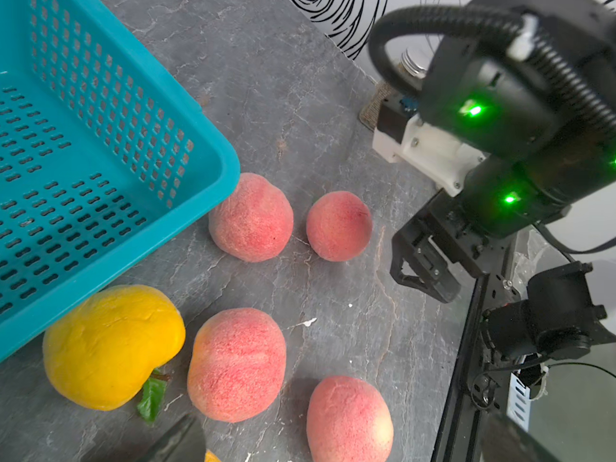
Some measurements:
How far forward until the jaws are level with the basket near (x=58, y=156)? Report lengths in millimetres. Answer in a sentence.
The gripper's remaining advance to be level with the basket near (x=58, y=156) is 219mm.
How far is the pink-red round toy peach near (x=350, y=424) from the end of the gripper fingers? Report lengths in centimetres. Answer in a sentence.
From the fingertips, the distance to the pink-red round toy peach near (x=350, y=424) comes to 17.2cm.
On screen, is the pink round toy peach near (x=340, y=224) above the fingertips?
Yes.
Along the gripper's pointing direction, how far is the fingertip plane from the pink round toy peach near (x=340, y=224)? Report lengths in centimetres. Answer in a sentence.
Counting only the direction the gripper points, the pink round toy peach near (x=340, y=224) is ahead of the jaw tips by 23.6cm.
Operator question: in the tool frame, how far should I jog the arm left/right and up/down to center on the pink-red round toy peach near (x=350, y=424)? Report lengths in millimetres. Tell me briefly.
Move 6mm to the right and 140mm down.
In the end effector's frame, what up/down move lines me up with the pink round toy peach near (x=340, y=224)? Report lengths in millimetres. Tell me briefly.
Go 40mm down.
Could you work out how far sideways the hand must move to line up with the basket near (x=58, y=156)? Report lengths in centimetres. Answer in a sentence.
Taken left-right from the claw, the basket near (x=58, y=156) is located 24.7cm to the left.
